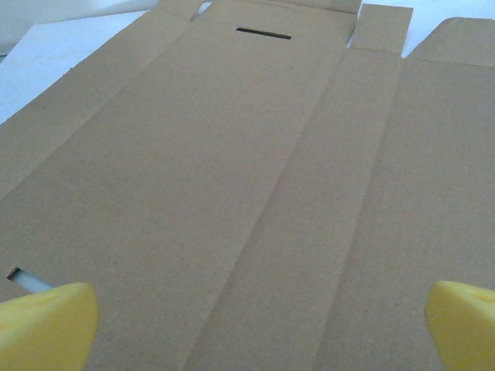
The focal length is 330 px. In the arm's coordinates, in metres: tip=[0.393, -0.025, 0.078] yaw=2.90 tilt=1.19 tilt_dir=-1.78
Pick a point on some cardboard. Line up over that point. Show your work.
Cardboard: at (263, 196)
Spot straight below the gripper: (272, 358)
Offset right in the image ≈ -0.002 m
Offset up in the image ≈ 0.088 m
Image right, in the arm's axes = (cos(yaw), sin(yaw)) = (cos(2.90), sin(2.90)) = (-0.971, 0.239)
Image up, in the arm's axes = (-sin(yaw), cos(yaw)) = (-0.239, -0.971)
Move = offset right × image right + offset up × image up = -0.002 × (-0.971, 0.239) + 0.088 × (-0.239, -0.971) = (-0.019, -0.086) m
Target = tip + move = (0.393, -0.025) + (-0.019, -0.086) = (0.374, -0.111) m
Distance to move = √((-0.019)² + (-0.086)²) = 0.088 m
Lined up before moving (within 0.02 m)? 0.088 ≥ 0.02, so no
